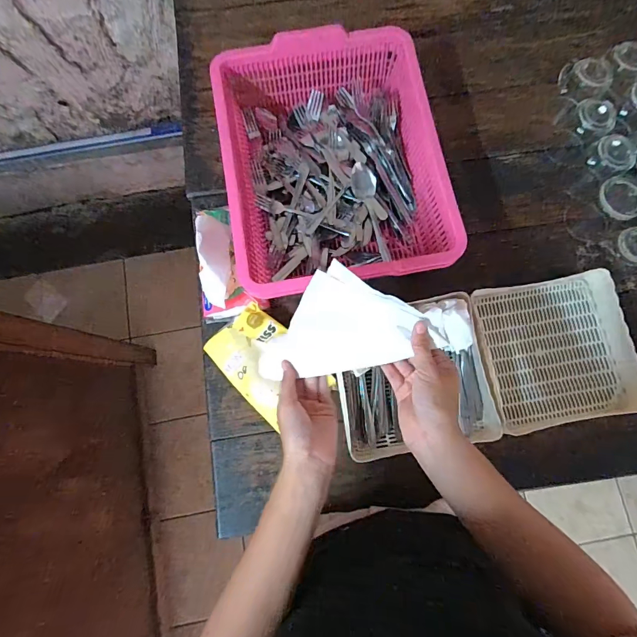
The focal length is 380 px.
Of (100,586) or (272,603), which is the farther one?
(100,586)

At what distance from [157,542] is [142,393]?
0.434 metres

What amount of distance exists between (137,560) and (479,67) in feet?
4.357

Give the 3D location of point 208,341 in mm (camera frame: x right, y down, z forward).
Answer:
(-170, 36, 598)

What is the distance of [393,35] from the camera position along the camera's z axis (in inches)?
22.48

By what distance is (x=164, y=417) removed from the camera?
124.1 centimetres

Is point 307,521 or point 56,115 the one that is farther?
point 56,115

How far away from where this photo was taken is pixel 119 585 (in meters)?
0.884

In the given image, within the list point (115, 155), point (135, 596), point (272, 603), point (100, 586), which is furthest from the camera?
point (115, 155)

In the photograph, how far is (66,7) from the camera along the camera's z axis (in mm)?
875

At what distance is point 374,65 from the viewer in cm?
60.3

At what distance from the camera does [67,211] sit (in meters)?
1.432

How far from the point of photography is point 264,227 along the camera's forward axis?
25.07 inches

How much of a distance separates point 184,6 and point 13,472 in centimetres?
91.0

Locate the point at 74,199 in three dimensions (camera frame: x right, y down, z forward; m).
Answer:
(-0.880, -0.429, 1.396)

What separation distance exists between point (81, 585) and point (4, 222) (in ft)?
4.268

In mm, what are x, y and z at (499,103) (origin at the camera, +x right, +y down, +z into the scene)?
(322, -383, 669)

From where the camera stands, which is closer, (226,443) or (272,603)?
(272,603)

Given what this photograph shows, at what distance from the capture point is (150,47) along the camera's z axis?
998 mm

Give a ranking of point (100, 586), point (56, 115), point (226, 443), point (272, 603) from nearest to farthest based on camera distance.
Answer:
point (272, 603), point (226, 443), point (100, 586), point (56, 115)

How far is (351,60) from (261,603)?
71.1cm

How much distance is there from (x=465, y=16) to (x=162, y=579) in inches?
60.79

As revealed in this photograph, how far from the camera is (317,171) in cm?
60.7
